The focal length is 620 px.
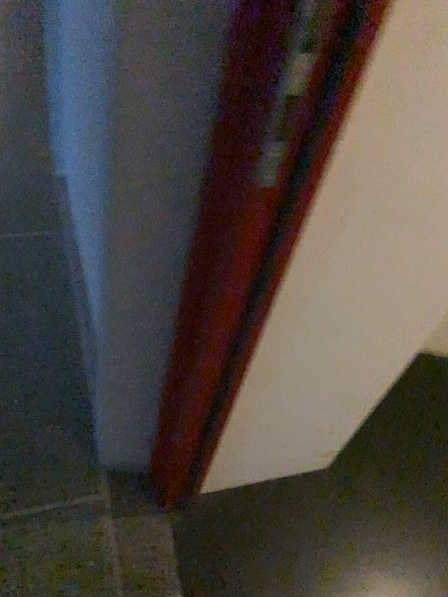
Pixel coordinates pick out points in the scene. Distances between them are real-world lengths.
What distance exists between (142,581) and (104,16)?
99 centimetres

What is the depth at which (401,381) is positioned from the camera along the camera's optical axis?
59.4 inches

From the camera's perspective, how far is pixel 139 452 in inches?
47.8

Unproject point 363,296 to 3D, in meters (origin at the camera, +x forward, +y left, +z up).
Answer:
(0.80, -0.18, 0.00)

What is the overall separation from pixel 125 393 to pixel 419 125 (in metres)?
0.66

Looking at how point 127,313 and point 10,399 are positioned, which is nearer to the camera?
point 127,313

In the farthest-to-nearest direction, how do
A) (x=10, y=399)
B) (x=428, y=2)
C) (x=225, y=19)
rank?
(x=10, y=399) → (x=225, y=19) → (x=428, y=2)

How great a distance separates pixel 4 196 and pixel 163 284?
1.05m

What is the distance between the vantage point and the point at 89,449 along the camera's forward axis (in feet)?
4.18

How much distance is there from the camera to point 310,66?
0.49m

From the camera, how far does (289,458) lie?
1.26 metres

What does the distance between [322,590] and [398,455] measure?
37 centimetres

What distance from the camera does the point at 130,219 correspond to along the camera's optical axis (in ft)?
2.39

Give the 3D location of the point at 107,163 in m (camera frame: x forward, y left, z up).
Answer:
(0.96, 0.18, 0.21)

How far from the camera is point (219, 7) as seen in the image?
523 millimetres

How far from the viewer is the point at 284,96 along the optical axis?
1.70 feet

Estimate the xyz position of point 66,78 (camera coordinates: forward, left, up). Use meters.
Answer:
(1.71, 0.43, 0.60)

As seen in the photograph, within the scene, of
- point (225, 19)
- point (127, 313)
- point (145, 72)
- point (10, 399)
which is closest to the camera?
point (225, 19)

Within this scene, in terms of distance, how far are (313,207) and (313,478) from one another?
0.86 metres

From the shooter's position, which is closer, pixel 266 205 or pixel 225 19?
pixel 225 19

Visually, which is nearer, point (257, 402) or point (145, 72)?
point (145, 72)

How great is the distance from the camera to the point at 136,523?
1.21 meters

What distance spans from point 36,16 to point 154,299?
1.80m
